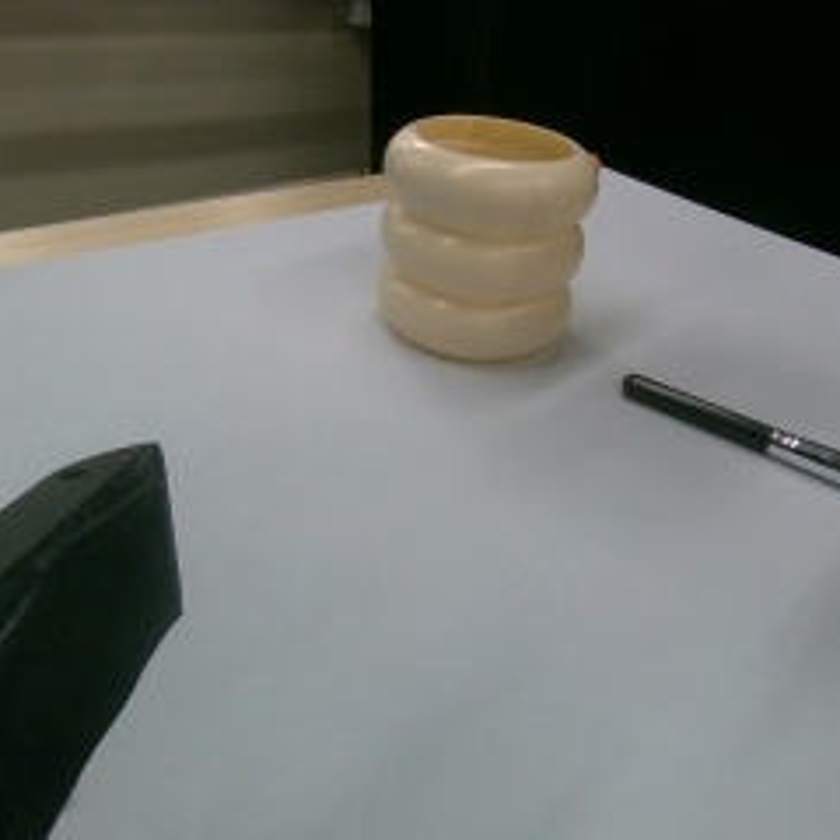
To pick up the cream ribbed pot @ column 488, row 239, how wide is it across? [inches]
Around 3.8in across.
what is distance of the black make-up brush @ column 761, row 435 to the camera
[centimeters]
About 34.0cm from the camera.
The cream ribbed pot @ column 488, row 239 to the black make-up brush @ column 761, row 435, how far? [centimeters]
Estimated: 15.1cm.
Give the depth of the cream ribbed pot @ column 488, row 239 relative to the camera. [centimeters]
It's roughly 34.3cm from the lens.
